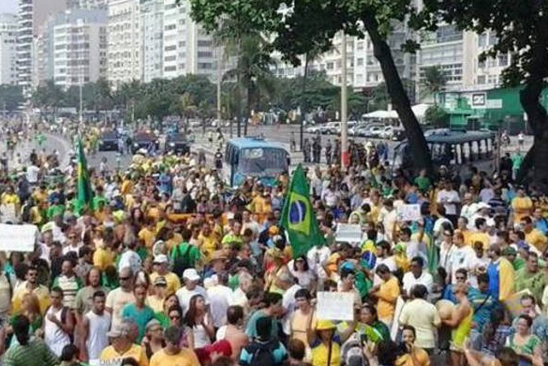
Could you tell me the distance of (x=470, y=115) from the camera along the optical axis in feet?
220

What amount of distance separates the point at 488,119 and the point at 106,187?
1971 inches

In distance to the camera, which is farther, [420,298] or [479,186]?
[479,186]

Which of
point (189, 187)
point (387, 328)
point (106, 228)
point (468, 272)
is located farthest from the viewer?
point (189, 187)

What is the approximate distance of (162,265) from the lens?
12.2 metres

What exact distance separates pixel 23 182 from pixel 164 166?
508cm

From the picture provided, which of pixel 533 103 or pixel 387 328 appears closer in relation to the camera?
pixel 387 328

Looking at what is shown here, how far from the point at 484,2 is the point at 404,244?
39.2 feet

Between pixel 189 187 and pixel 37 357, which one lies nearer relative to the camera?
pixel 37 357

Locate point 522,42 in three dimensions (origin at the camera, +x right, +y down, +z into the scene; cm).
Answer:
(599, -338, 2745)

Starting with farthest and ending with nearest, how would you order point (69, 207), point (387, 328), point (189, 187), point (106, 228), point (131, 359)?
1. point (189, 187)
2. point (69, 207)
3. point (106, 228)
4. point (387, 328)
5. point (131, 359)

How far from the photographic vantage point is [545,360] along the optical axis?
31.7 ft

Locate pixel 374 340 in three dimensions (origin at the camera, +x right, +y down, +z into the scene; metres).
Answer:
(0.85, 1.33, 9.57)

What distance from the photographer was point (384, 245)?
534 inches

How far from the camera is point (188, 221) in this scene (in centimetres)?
1721

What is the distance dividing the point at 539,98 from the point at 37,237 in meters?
15.4

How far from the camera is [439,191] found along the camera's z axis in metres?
21.3

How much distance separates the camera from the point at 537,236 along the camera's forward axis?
1551 centimetres

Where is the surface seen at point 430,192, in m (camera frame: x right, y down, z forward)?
(3.12, 0.20, 22.59)

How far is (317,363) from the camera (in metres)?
9.27

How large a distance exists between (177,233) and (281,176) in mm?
9634

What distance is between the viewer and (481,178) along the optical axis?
2294cm

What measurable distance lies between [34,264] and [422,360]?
484 cm
